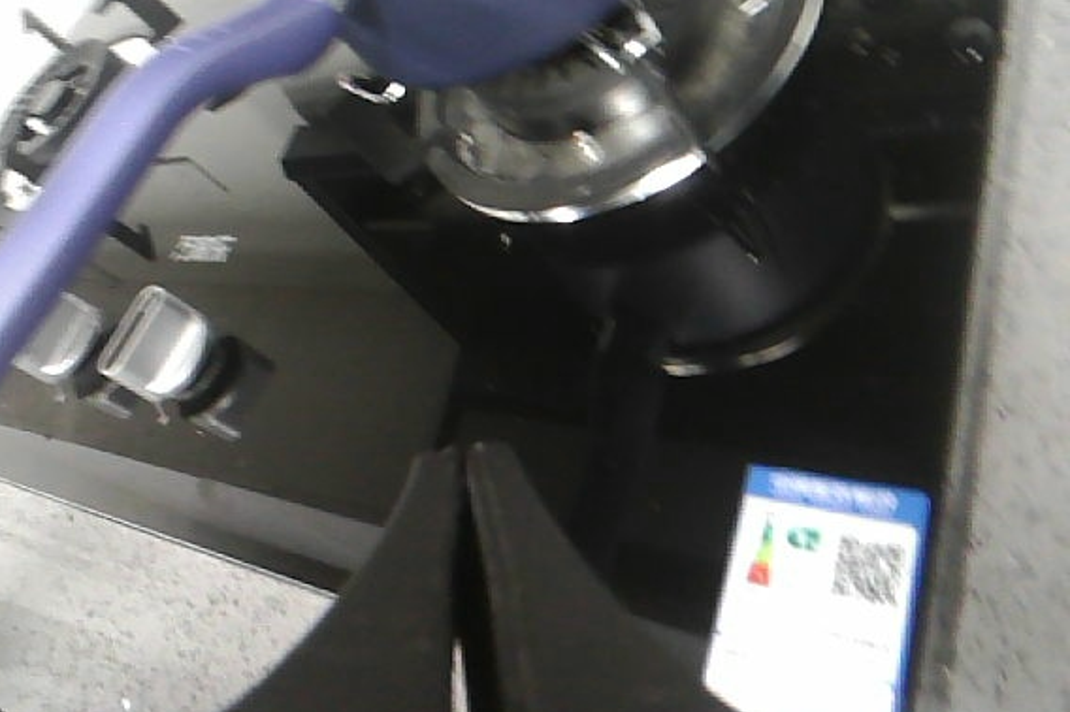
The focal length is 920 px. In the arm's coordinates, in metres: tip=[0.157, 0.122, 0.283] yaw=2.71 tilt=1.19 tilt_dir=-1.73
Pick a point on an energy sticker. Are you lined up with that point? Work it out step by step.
Energy sticker: at (816, 579)
Going straight down, the gripper lands: below the picture
Gap right in the picture ≈ 0.004 m
Gap up in the picture ≈ 0.045 m
Picture right, in the arm's axes = (cos(yaw), sin(yaw)) = (cos(2.71), sin(2.71)) = (-0.908, 0.418)
Picture up, in the arm's axes = (-sin(yaw), cos(yaw)) = (-0.418, -0.908)
Move = gap right × picture right + gap up × picture up = 0.004 × (-0.908, 0.418) + 0.045 × (-0.418, -0.908) = (-0.022, -0.039) m
Target = tip + move = (0.157, 0.122) + (-0.022, -0.039) = (0.135, 0.083) m
Distance to move = √((-0.022)² + (-0.039)²) = 0.045 m
Lined up (within 0.02 m)? 0.045 ≥ 0.02, so no
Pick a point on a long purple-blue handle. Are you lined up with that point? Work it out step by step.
Long purple-blue handle: at (74, 230)
Going straight down, the gripper lands: below the picture
Gap right in the picture ≈ -0.103 m
Gap up in the picture ≈ 0.102 m
Picture right, in the arm's axes = (cos(yaw), sin(yaw)) = (cos(2.71), sin(2.71)) = (-0.908, 0.418)
Picture up, in the arm's axes = (-sin(yaw), cos(yaw)) = (-0.418, -0.908)
Move = gap right × picture right + gap up × picture up = -0.103 × (-0.908, 0.418) + 0.102 × (-0.418, -0.908) = (0.051, -0.136) m
Target = tip + move = (0.157, 0.122) + (0.051, -0.136) = (0.208, -0.014) m
Distance to move = √(0.051² + (-0.136)²) = 0.145 m
Lined up (within 0.02 m)? 0.145 ≥ 0.02, so no
